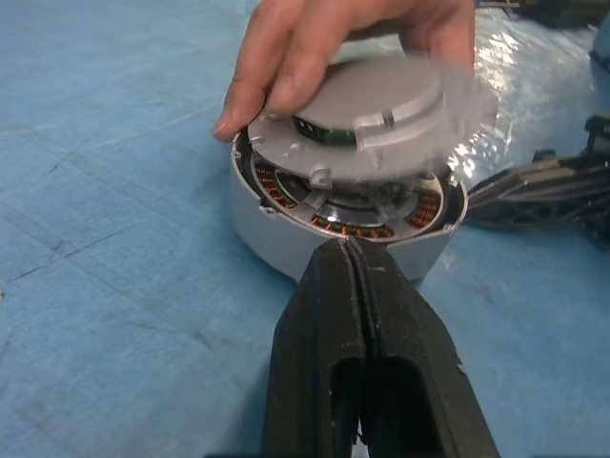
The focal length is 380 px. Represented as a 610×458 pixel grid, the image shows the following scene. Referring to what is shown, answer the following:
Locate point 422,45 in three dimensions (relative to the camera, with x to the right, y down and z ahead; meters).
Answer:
(0.056, -0.088, 0.178)

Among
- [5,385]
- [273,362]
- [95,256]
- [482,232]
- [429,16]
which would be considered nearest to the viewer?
[273,362]

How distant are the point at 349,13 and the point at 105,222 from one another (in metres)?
0.12

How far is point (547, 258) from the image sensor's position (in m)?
0.18

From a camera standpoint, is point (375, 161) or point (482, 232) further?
point (482, 232)

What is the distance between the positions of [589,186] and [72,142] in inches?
9.66

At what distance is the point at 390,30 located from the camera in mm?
177

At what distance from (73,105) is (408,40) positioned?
0.594 ft

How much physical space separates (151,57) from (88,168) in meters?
0.14

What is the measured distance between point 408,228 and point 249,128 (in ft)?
0.23

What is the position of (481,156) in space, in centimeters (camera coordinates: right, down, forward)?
(11.7, -4.8, 24.8)

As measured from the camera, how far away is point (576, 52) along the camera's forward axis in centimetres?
53.8

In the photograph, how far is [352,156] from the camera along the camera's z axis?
12.2cm

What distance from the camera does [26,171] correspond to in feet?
0.53

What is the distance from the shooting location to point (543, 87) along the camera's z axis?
1.292 feet

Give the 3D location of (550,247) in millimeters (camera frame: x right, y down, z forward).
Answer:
(126, 10, 191)

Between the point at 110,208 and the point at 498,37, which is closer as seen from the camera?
the point at 110,208

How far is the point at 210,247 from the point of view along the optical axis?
0.15 m

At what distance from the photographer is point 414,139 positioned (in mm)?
121

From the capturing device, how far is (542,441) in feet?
0.39

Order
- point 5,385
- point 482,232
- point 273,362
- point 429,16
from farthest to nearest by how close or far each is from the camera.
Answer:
point 482,232, point 429,16, point 5,385, point 273,362

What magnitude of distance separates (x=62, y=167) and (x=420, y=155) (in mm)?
153

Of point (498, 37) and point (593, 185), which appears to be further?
point (498, 37)
